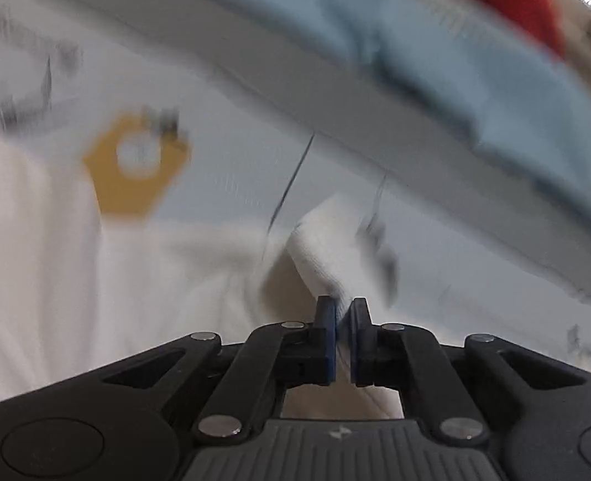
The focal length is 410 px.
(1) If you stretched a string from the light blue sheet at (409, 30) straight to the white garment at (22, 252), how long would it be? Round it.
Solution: roughly 45 cm
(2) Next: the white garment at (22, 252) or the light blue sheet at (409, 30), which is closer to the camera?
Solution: the white garment
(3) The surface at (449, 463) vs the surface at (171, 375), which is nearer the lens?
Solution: the surface at (449, 463)
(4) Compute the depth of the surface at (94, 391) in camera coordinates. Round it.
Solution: roughly 7 cm
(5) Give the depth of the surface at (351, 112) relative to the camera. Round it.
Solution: roughly 39 cm
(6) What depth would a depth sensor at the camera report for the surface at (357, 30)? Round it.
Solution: roughly 43 cm
